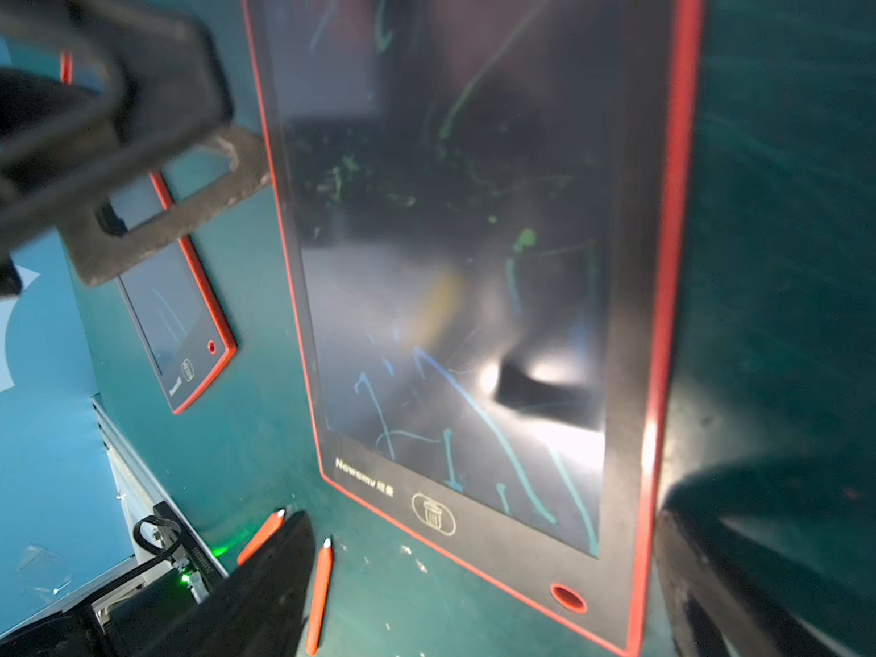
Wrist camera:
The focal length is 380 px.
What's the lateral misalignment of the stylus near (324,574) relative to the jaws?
3.5 in left
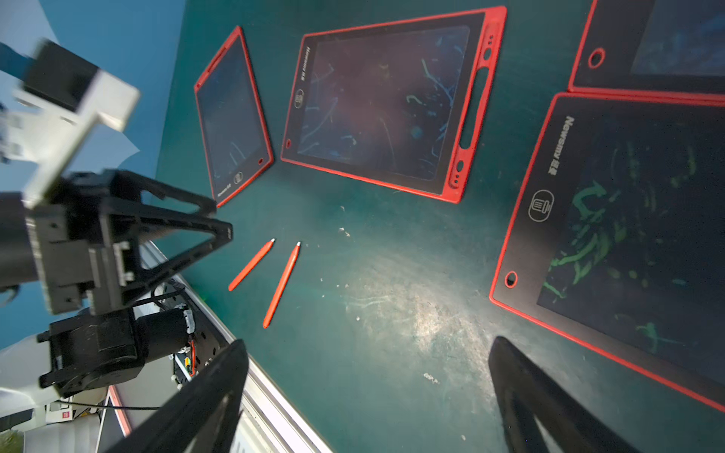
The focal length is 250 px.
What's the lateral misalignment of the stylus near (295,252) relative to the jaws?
3.4 in left
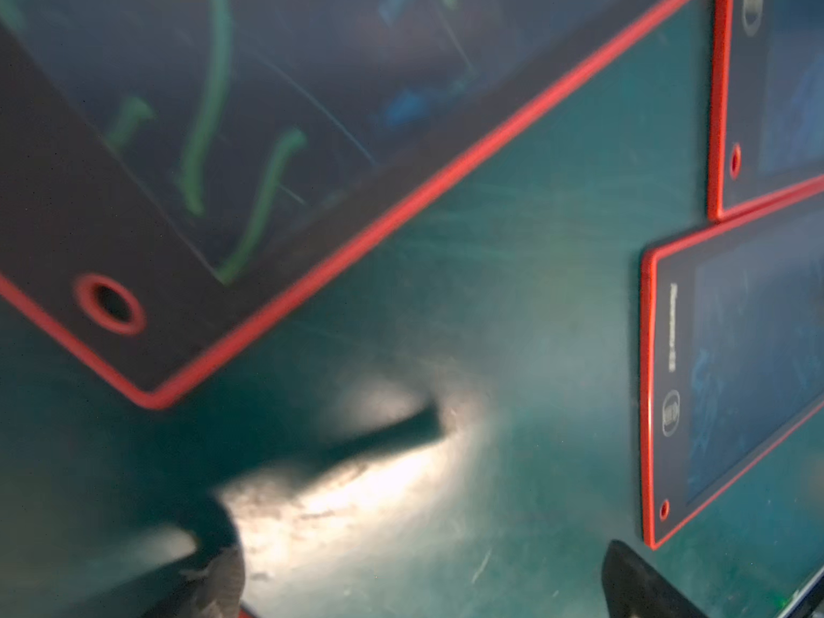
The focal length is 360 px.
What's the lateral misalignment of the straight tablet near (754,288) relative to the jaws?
6.5 in right
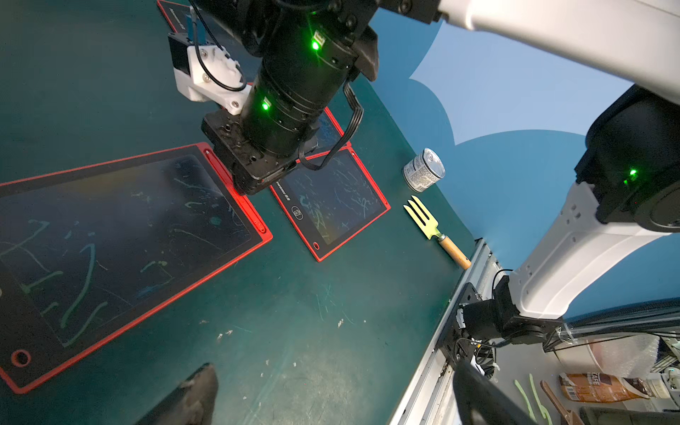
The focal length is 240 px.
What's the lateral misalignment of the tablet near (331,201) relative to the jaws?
0.3 in left
